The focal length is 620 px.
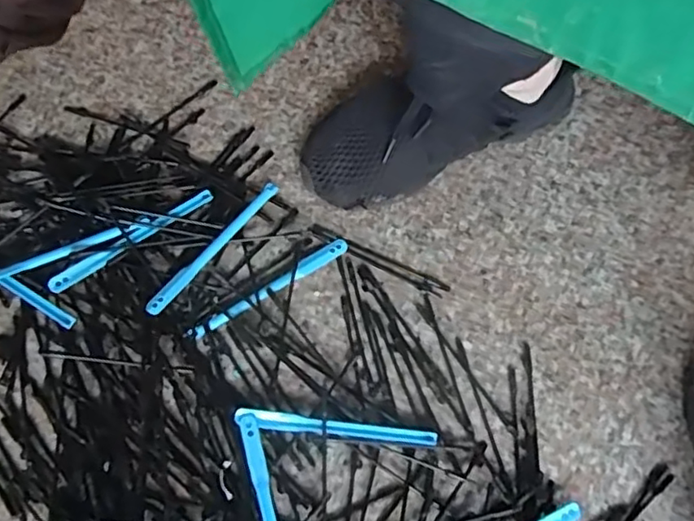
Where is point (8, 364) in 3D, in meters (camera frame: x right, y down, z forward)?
(-0.243, 0.075, 0.416)

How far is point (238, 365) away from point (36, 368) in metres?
0.150

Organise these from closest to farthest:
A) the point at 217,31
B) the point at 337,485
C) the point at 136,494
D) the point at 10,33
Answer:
the point at 217,31
the point at 10,33
the point at 136,494
the point at 337,485

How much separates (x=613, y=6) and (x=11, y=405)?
423 millimetres

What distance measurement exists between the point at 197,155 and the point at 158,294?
0.428 ft

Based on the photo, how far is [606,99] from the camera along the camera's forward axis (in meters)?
0.607

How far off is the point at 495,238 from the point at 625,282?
10.8 cm

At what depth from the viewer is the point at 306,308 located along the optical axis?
0.488 meters

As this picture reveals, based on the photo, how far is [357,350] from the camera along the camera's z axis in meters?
0.484

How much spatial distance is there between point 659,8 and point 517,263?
34.5cm

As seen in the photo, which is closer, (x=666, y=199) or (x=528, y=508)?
(x=528, y=508)

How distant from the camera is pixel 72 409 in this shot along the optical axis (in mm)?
425

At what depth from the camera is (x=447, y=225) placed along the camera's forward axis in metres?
0.534

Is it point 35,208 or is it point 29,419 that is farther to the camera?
point 35,208

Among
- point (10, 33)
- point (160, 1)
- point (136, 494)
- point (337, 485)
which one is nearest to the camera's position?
point (10, 33)

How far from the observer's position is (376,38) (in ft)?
1.907

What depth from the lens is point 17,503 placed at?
399 millimetres

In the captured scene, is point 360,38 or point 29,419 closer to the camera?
point 29,419

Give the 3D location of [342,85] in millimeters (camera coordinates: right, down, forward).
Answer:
(-7, -161, 567)

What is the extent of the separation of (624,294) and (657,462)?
0.418ft

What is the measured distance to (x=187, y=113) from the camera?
523mm

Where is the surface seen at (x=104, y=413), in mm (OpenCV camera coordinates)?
(-177, 111, 433)

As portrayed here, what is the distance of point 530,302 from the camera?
526 mm
